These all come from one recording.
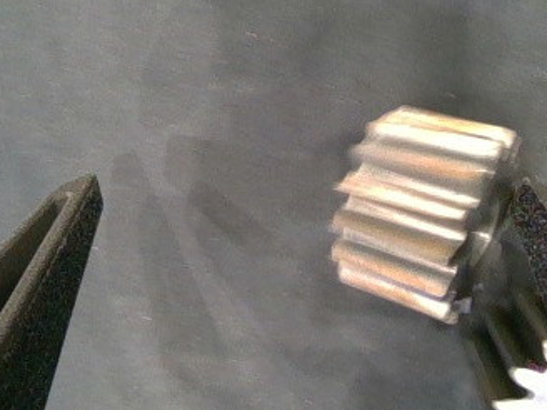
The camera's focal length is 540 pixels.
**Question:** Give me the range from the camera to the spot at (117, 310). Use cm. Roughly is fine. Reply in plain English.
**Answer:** The distance from the camera to the spot at (117, 310) is 17 cm.

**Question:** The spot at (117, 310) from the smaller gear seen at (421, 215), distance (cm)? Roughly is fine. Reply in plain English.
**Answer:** distance from the spot at (117, 310) to the smaller gear seen at (421, 215) is roughly 10 cm

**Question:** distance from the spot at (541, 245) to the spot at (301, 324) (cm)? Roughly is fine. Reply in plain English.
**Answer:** Going straight from the spot at (541, 245) to the spot at (301, 324) covers 7 cm.

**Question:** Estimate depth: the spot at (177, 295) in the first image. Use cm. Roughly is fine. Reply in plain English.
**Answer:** From the lens, the spot at (177, 295) in the first image is about 16 cm away.

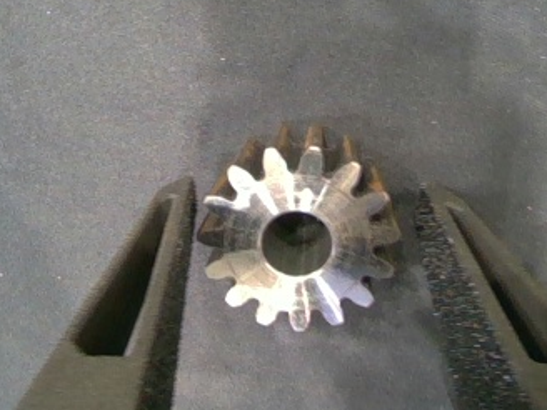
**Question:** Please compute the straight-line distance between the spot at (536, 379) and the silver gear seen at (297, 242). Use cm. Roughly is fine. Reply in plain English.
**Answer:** The silver gear seen at (297, 242) lies at a distance from the spot at (536, 379) of about 6 cm.

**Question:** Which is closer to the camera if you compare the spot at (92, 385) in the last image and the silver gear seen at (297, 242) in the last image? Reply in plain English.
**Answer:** The spot at (92, 385) in the last image and the silver gear seen at (297, 242) in the last image differ in depth, and the closer of them is the spot at (92, 385) in the last image.

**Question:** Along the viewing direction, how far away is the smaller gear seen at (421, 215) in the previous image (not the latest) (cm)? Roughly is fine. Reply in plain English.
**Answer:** The smaller gear seen at (421, 215) in the previous image (not the latest) lies at roughly 12 cm from the camera.

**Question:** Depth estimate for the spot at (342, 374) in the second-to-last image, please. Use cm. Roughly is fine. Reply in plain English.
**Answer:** The range from the camera to the spot at (342, 374) in the second-to-last image is 17 cm.

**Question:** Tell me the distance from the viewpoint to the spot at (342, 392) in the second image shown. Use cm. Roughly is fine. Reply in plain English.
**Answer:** The z-distance from the camera to the spot at (342, 392) in the second image shown is 16 cm.

